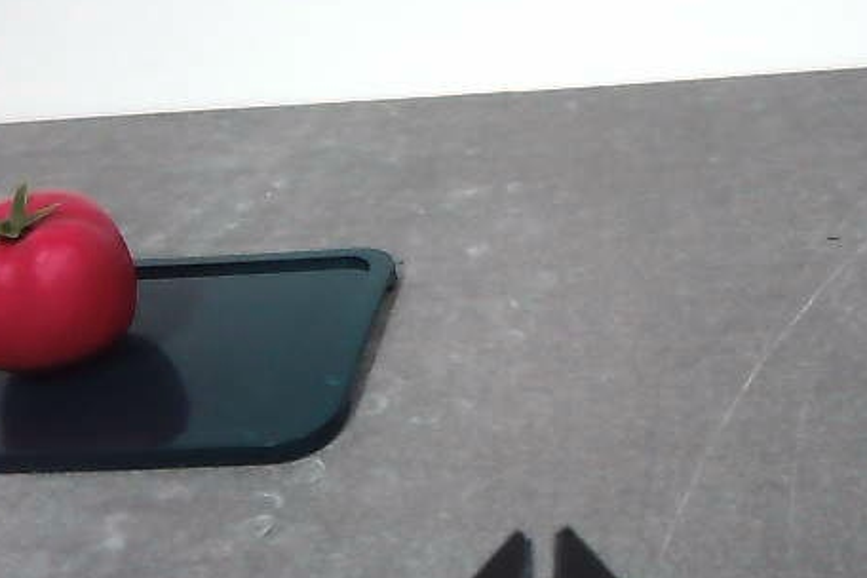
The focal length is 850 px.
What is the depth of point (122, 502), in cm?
31.2
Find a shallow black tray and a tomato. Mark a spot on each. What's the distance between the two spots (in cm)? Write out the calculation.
Shallow black tray: pixel (259, 377), depth ≈ 36.5 cm
Tomato: pixel (35, 276), depth ≈ 34.4 cm
Gap across the image ≈ 9.2 cm
Depth gap = 36.5 − 34.4 = 2.1 cm
Total distance = √(gap across the image² + depth gap²) = √(9.2² + 2.1²) = 9.4 cm
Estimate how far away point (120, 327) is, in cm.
37.8
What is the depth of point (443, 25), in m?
0.668
